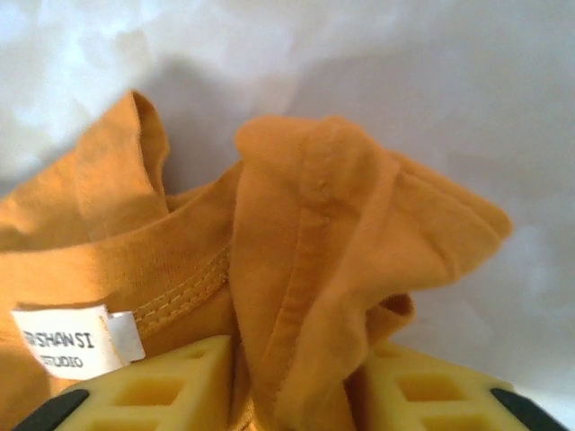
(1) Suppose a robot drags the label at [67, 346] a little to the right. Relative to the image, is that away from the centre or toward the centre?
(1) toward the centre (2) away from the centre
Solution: 1
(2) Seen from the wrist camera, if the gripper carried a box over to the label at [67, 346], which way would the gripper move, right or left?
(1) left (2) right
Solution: 1
